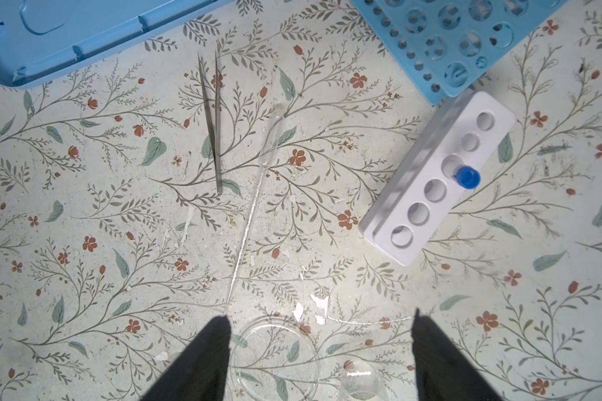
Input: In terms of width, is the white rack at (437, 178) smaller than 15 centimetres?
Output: Yes.
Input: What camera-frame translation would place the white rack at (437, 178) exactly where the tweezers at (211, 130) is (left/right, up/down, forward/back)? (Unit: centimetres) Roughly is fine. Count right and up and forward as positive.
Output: -20, 4, 6
